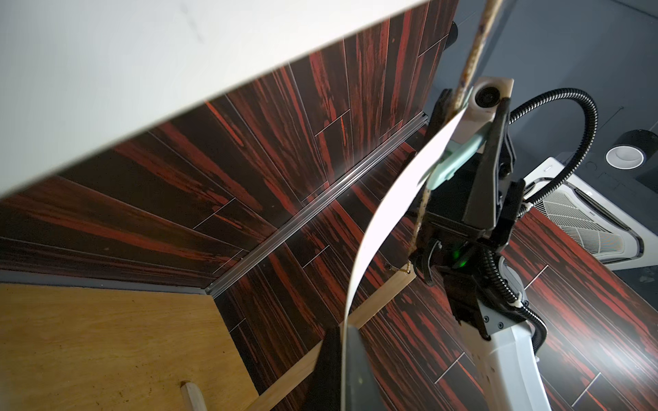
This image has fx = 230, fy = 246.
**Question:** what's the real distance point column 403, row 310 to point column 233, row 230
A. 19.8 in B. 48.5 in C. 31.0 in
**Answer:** A

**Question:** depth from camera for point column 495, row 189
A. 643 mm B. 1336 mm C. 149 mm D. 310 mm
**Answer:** C

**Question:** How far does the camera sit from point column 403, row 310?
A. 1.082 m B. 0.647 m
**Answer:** B

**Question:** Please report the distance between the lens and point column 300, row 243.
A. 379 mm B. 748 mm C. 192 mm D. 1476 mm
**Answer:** B

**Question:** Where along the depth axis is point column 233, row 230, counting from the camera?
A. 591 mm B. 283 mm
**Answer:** A

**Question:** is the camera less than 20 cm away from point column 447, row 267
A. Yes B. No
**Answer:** B

